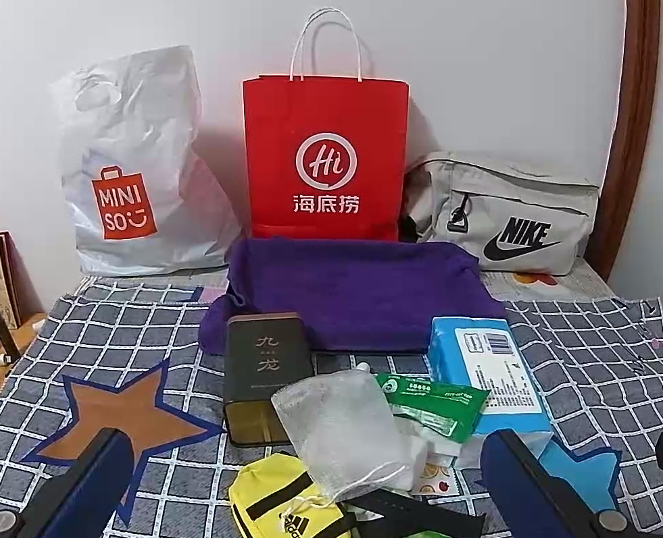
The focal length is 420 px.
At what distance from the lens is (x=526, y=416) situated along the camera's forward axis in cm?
31.3

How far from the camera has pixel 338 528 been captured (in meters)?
0.239

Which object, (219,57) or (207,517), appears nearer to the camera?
(207,517)

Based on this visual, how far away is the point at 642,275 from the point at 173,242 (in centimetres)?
86.0

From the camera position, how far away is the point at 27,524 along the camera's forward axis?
0.053 m

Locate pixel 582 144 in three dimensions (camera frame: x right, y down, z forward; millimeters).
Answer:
(503, -262, 699)

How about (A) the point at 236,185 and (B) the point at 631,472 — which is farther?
(A) the point at 236,185

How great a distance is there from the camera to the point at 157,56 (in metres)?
0.417

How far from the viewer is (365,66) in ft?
2.036

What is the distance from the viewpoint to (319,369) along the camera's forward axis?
43.3 cm

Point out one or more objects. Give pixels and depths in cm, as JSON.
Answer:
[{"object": "bubble pouch", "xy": [339, 429], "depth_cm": 29.0}, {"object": "dark tin", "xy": [265, 379], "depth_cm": 33.3}, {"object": "black strap", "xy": [417, 514], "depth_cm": 26.3}, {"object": "wrinkled white plastic bag", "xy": [126, 169], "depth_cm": 46.7}, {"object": "checked cloth", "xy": [620, 372], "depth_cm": 43.0}, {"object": "yellow pouch", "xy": [292, 530], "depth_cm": 24.7}]

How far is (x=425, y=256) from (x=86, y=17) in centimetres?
69.4

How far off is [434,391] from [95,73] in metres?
0.516

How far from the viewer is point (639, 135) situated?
0.633m

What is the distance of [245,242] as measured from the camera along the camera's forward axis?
1.980 feet

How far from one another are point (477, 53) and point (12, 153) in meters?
0.870

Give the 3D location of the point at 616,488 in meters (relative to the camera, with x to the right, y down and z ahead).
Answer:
(0.276, 0.197, 0.285)

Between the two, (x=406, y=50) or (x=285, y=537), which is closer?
(x=285, y=537)
